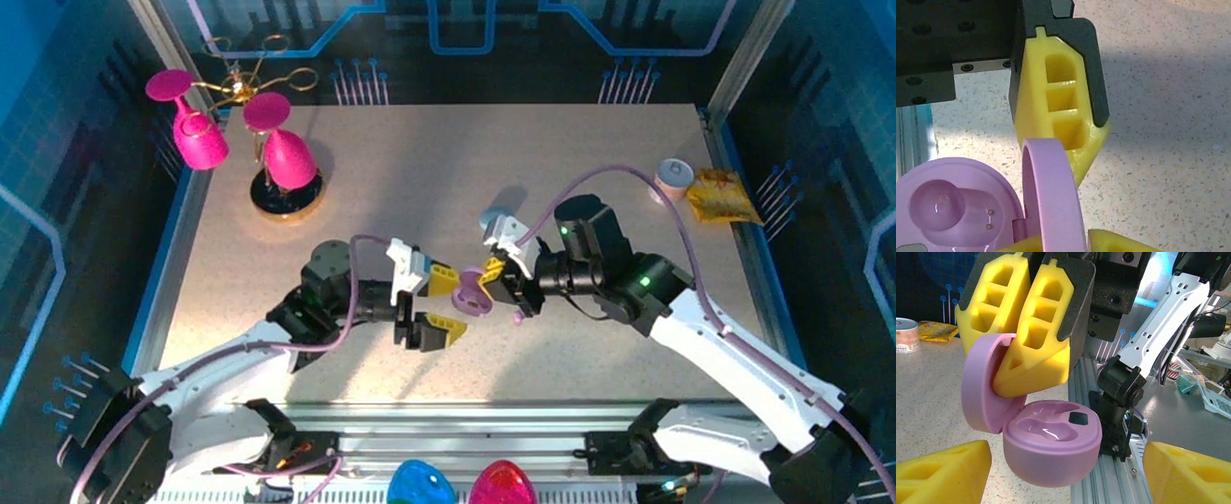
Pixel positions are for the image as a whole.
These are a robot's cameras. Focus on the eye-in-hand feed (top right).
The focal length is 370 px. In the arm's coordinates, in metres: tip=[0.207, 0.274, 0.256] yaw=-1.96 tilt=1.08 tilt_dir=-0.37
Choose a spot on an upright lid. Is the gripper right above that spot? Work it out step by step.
Upright lid: pixel (1052, 204)
Spot straight below the gripper: (1073, 249)
Offset right in the picture ≈ -0.003 m
Offset up in the picture ≈ 0.002 m
Picture right, in the arm's axes = (cos(yaw), sin(yaw)) = (cos(-1.96), sin(-1.96)) = (-0.379, -0.925)
Picture up, in the arm's axes = (-sin(yaw), cos(yaw)) = (0.925, -0.379)
Move = offset right × picture right + offset up × picture up = -0.003 × (-0.379, -0.925) + 0.002 × (0.925, -0.379) = (0.003, 0.002) m
Target = tip + move = (0.207, 0.274) + (0.003, 0.002) = (0.210, 0.276) m
Length of the move = √(0.003² + 0.002²) = 0.004 m
Lined up (within 0.02 m)? 0.004 < 0.02, so yes
